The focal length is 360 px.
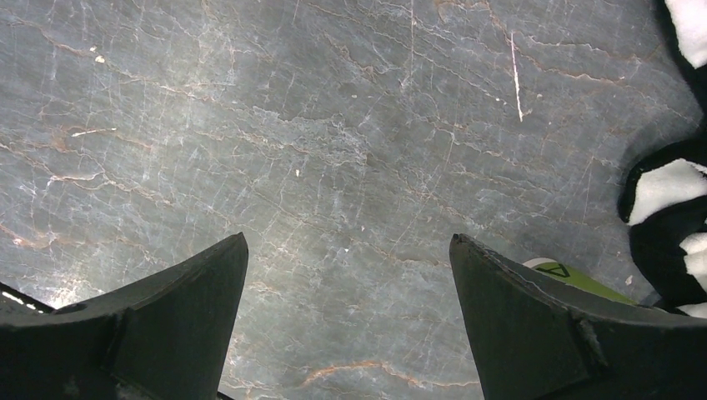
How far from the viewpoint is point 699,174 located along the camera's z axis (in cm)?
28.8

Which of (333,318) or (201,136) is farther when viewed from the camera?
(333,318)

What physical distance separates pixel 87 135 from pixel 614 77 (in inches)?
16.42

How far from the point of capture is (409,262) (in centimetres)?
32.3

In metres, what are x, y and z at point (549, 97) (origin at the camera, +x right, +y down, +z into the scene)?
(0.160, -0.084, 0.289)

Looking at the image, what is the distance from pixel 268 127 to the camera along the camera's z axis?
11.02 inches

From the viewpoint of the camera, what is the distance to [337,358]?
1.141 feet

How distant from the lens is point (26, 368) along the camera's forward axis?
52mm

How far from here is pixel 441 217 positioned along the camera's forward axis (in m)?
0.313

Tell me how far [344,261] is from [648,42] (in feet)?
0.988

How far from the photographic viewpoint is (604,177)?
1.027ft

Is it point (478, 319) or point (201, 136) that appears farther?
point (201, 136)

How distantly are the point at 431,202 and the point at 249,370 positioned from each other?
0.234 meters

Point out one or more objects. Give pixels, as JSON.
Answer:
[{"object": "green cup", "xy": [584, 281]}]

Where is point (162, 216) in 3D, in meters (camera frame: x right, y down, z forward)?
(-0.155, 0.012, 0.294)

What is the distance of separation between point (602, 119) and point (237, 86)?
297mm

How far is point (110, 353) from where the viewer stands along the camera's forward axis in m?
0.065

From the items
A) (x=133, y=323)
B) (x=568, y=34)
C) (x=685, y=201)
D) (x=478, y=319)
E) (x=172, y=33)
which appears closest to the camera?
(x=133, y=323)
